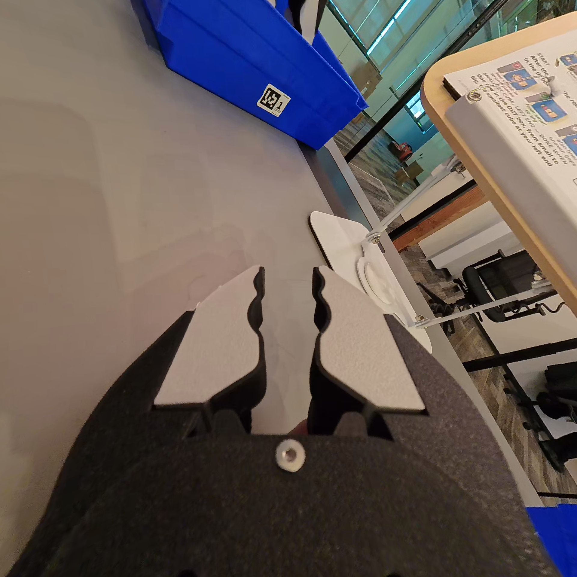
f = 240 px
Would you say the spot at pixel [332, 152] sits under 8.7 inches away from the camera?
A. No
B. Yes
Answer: A
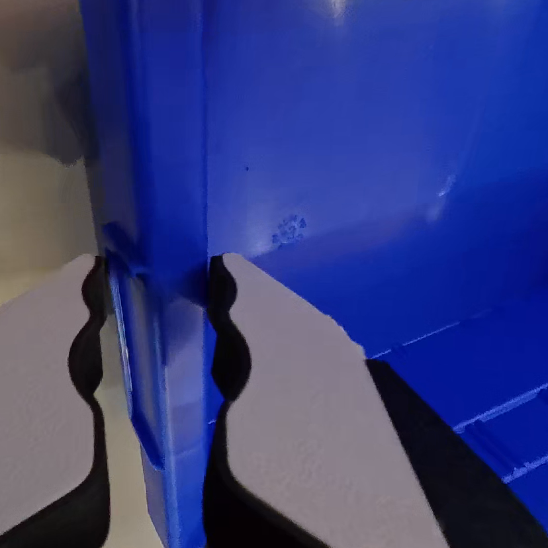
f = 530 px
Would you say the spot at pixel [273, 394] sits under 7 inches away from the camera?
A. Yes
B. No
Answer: A
